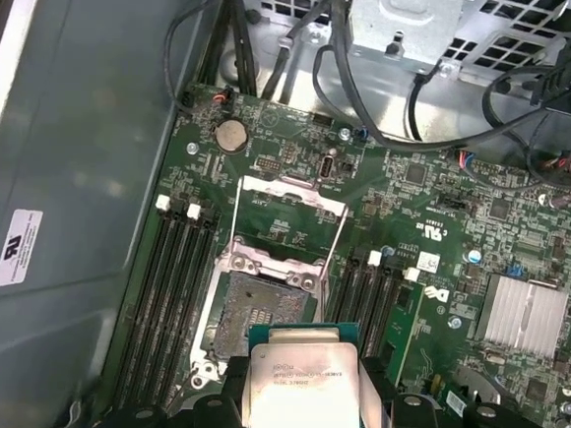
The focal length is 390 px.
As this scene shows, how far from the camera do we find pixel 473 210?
0.25 m

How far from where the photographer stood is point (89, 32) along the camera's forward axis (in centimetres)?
15.3

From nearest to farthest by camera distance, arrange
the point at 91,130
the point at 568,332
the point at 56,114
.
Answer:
1. the point at 56,114
2. the point at 91,130
3. the point at 568,332

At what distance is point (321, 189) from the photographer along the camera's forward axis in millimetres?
257

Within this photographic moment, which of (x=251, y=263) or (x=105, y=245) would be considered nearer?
(x=105, y=245)

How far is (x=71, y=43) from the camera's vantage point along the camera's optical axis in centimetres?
14.4

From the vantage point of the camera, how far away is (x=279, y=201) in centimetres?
25.7

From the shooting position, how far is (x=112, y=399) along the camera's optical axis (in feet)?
0.82

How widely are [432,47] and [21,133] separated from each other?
0.17m

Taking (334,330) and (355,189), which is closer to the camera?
(334,330)

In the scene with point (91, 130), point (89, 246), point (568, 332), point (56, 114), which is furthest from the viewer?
point (568, 332)

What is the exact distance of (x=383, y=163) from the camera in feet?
0.84

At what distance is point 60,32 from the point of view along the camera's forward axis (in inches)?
5.38

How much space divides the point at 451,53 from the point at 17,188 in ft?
0.85

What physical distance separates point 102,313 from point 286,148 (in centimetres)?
15.6

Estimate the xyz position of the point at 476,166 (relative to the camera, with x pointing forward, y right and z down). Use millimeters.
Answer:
(255, 125, -31)

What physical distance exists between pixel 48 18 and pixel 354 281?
203mm

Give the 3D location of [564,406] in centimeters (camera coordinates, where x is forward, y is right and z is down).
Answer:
(24.4, 17.7, 12.2)

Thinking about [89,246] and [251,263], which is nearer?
[89,246]

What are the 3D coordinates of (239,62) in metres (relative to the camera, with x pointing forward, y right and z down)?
(0.271, -0.032, -0.105)

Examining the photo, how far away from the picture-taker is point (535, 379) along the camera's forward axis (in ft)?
0.81

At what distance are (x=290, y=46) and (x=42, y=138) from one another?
0.18 m

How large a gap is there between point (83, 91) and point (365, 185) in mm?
169
